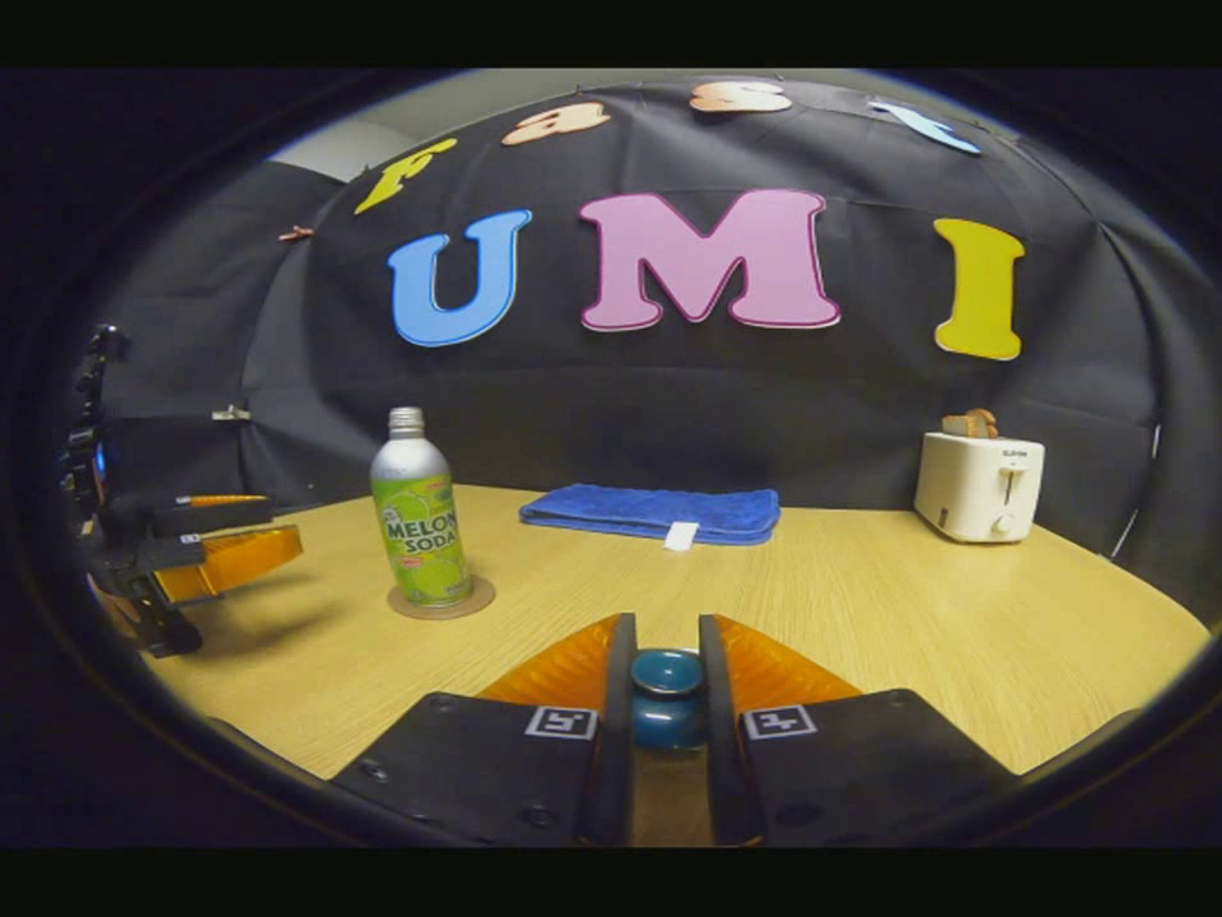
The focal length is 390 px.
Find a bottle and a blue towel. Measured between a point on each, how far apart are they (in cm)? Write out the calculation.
Bottle: pixel (411, 482), depth ≈ 22.4 cm
Blue towel: pixel (733, 517), depth ≈ 51.2 cm
Gap in the image plane ≈ 27.3 cm
Depth gap = 51.2 − 22.4 = 28.8 cm
Straight-line distance = √(gap in the image plane² + depth gap²) = √(27.3² + 28.8²) = 39.7 cm
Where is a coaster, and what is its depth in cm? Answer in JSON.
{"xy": [479, 596], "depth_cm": 28.7}
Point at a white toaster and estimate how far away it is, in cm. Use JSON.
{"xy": [983, 473], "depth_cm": 33.9}
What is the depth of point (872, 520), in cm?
51.9
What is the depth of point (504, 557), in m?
0.382
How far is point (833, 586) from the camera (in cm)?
32.2
